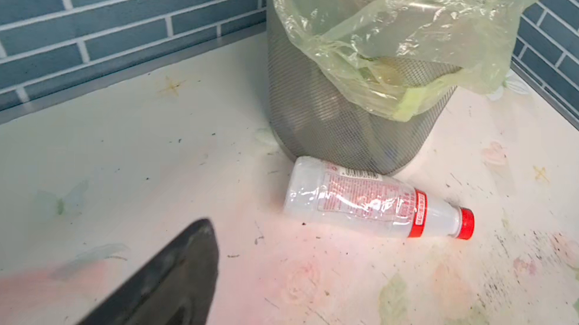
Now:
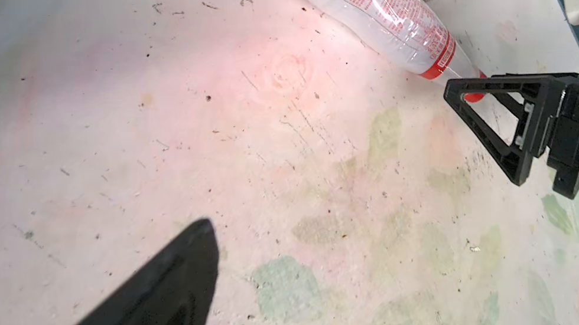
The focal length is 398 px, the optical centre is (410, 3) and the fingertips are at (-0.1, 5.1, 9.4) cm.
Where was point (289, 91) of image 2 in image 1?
[303, 299]
